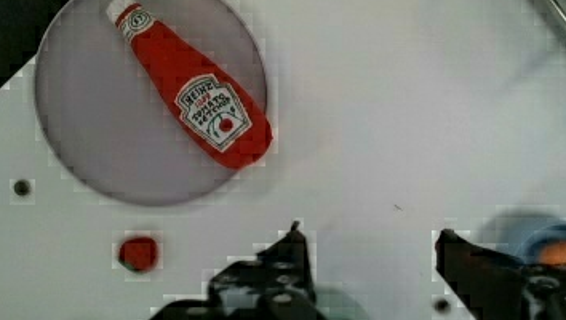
Between the point at (365,128) and the ketchup at (189,95), how far is it? Report lengths in cm. about 19.3 centimeters
In this picture, how far from the camera is the ketchup at (189,95)? Report lengths in cm. about 47.4 centimeters
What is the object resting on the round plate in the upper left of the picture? It is a Heinz tomato ketchup bottle, possibly a soft imitation of one.
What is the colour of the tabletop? White or very pale grey
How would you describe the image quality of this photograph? The image is of low resolution, with visible blocky compression artefacts.
